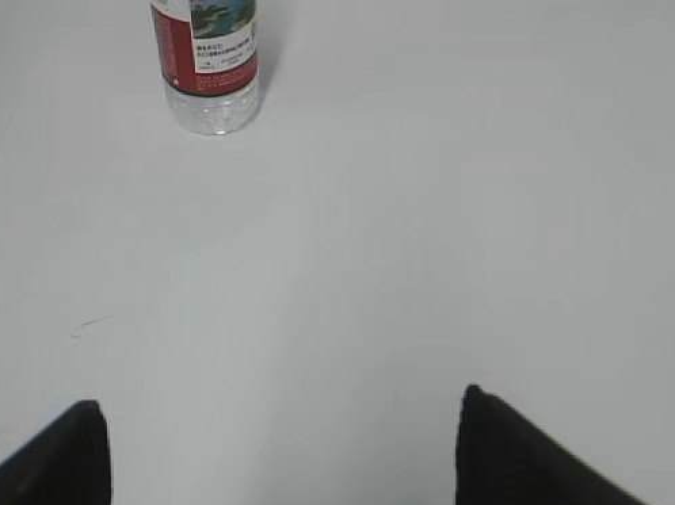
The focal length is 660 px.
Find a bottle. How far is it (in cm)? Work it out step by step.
Location: (208, 37)
Opposite edges: (161, 68), (256, 66)
Size in the image = √((256 − 161)² + (68 − 66)²) = 95 px
Actual size ≈ 6.1 cm
Distance from the camera = focal length × actual size / size in the image = 660 × 6.1 / 95 = 42.4 cm
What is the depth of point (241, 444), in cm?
34.0
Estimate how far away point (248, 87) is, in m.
0.444
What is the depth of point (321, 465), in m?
0.335
